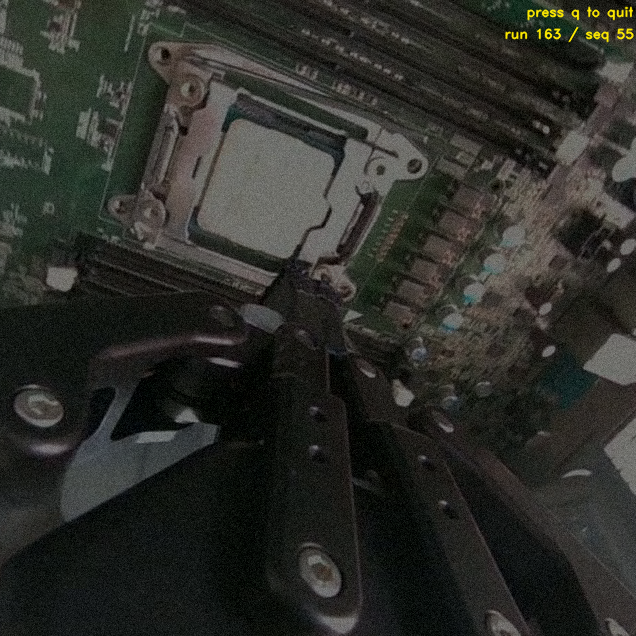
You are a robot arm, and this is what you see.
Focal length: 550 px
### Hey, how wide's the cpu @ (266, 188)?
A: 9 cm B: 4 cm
B

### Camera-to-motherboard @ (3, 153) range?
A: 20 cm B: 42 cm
A

